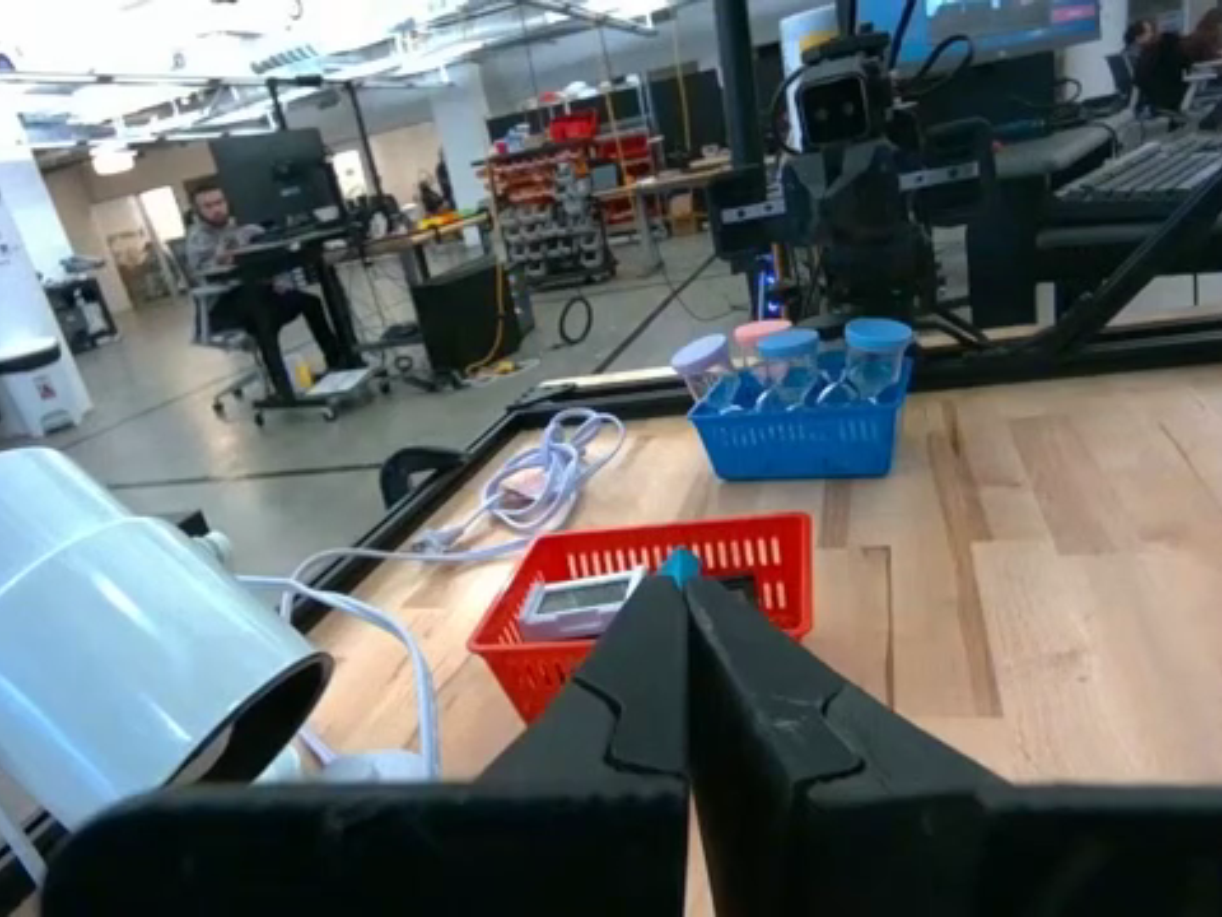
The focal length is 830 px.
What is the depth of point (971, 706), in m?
0.353
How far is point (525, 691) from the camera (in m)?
0.376
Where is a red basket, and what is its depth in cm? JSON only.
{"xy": [754, 546], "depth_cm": 43.4}
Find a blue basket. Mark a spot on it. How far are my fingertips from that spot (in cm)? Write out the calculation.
Where the fingertips would meet: pixel (689, 610), depth ~ 11.0 cm
Blue basket: pixel (818, 441), depth ~ 58.6 cm
Ahead = object depth - fingertip depth = 58.6 - 11.0 = 47.6 cm
Right of the fingertips ~ 13.6 cm
Down from the fingertips ~ -3.6 cm
Straight-line distance = sqrt(ahead**2 + right**2 + down**2) = sqrt(47.6**2 + 13.6**2 + (-3.6)**2) = 49.6 cm
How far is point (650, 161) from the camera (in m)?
4.990
